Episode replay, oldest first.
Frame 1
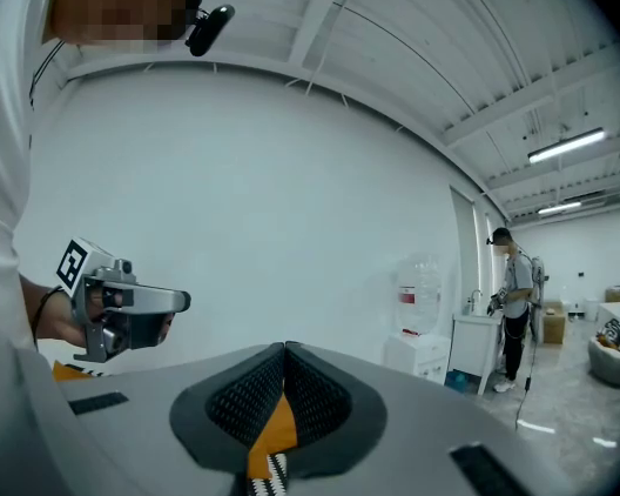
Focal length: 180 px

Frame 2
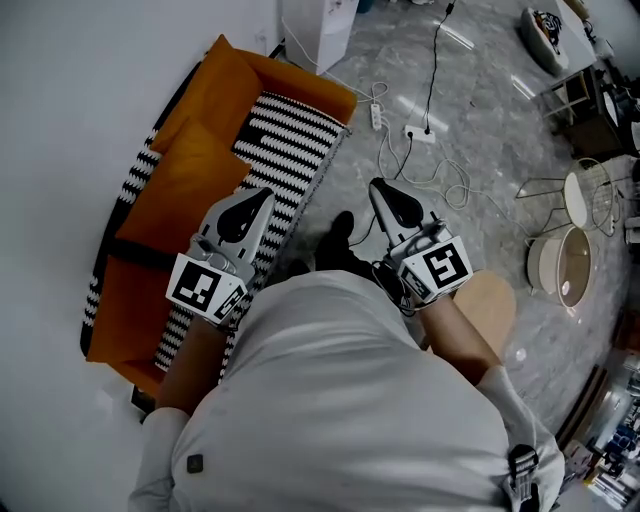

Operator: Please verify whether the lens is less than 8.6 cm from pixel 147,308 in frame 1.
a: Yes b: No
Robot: b: No
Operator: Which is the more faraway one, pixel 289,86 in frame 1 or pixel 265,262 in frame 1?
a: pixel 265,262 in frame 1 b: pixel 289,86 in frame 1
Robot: b: pixel 289,86 in frame 1
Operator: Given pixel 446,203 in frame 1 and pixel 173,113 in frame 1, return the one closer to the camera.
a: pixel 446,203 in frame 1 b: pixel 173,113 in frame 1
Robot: b: pixel 173,113 in frame 1
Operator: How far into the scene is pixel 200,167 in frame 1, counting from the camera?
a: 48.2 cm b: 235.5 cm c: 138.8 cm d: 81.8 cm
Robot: d: 81.8 cm
